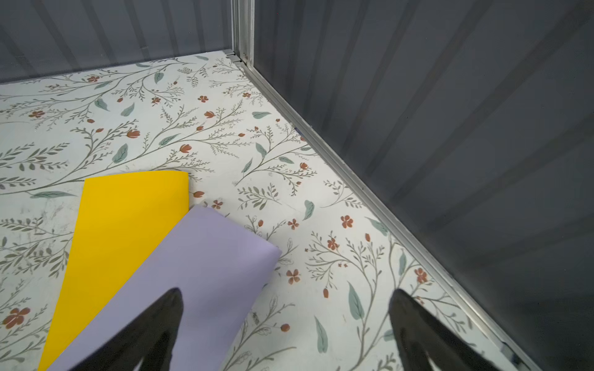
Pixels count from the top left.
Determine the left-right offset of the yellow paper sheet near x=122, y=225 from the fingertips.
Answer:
6.6 in to the left
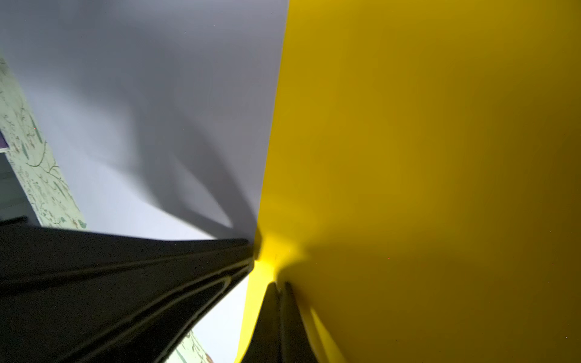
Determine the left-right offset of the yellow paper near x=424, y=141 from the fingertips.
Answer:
1.4 in to the right
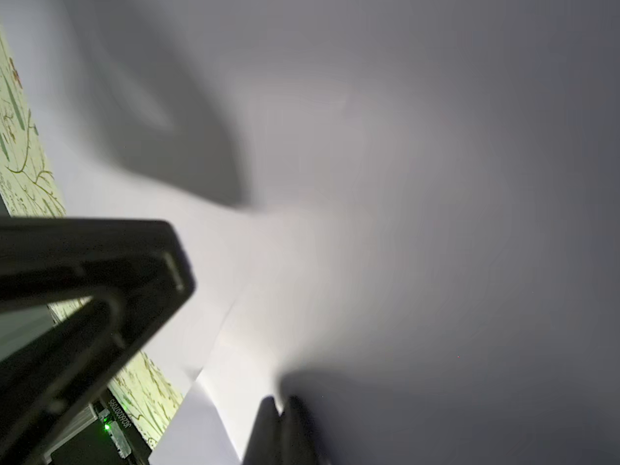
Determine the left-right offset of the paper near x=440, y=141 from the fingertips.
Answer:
0.8 in to the right
